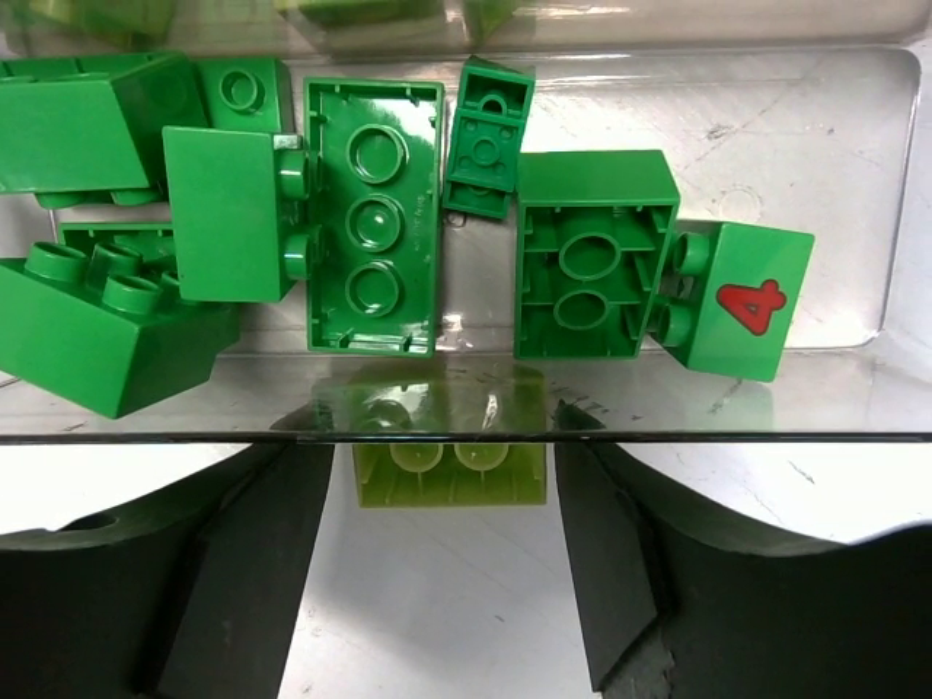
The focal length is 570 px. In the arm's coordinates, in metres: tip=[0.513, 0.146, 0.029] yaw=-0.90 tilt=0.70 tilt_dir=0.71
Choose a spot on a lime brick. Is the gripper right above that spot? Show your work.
Lime brick: at (449, 475)
Spot straight below the gripper: (442, 421)
Gap right in the picture ≈ 0.003 m
Gap up in the picture ≈ -0.011 m
Picture right, in the arm's axes = (cos(yaw), sin(yaw)) = (cos(-0.90), sin(-0.90)) = (0.622, -0.783)
Picture up, in the arm's axes = (-sin(yaw), cos(yaw)) = (0.783, 0.622)
Move = gap right · picture right + gap up · picture up = 0.003 · (0.622, -0.783) + (-0.011) · (0.783, 0.622) = (-0.007, -0.009) m
New position = tip + move = (0.513, 0.146) + (-0.007, -0.009) = (0.506, 0.137) m
Distance to move = √((-0.007)² + (-0.009)²) = 0.011 m
Lined up (within 0.02 m)? 0.011 < 0.02, so yes
